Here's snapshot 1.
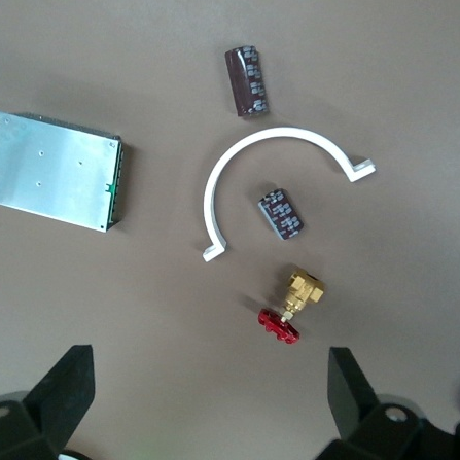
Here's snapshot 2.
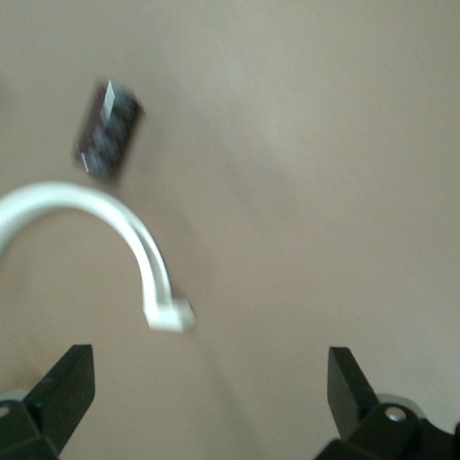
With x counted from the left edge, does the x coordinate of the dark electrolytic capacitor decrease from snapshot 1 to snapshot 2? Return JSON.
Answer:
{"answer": "yes"}
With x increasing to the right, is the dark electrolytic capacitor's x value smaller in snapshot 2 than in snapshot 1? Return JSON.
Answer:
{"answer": "yes"}
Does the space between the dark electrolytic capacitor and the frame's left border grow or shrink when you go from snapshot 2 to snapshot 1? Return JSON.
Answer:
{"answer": "grow"}
